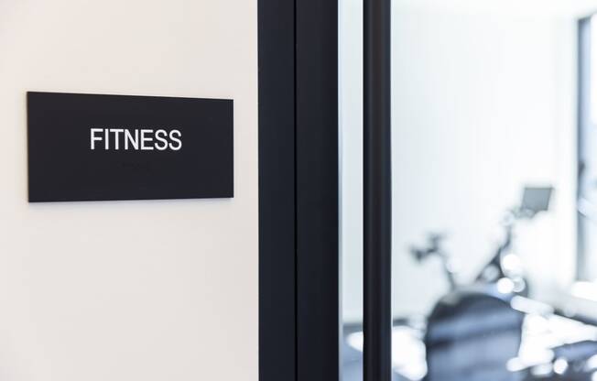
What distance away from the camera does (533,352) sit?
0.82 m

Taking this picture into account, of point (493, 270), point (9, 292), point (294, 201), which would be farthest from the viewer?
point (493, 270)

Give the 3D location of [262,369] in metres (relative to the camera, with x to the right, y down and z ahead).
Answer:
(-0.04, 0.20, 0.63)

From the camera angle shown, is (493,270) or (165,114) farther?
(493,270)

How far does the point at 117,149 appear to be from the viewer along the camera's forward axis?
55 centimetres

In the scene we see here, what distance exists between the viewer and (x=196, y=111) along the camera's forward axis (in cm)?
58

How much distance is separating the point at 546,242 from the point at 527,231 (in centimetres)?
3

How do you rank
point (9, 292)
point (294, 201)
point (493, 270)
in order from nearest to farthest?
point (9, 292), point (294, 201), point (493, 270)

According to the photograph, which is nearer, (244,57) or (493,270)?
(244,57)

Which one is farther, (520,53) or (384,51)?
(520,53)

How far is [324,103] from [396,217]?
18 cm

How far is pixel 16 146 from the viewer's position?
522mm

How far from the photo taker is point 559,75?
830mm

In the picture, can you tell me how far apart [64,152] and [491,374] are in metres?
0.64

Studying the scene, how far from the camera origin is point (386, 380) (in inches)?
26.9

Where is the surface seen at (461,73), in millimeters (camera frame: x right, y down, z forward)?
(224, -160, 783)

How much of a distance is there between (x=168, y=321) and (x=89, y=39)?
0.95 ft

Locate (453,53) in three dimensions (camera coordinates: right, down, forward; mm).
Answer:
(211, -186, 777)

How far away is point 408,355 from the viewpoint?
75 cm

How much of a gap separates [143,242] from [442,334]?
44 centimetres

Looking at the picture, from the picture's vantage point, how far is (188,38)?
0.58 m

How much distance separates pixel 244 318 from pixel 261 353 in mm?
48

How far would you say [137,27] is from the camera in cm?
56
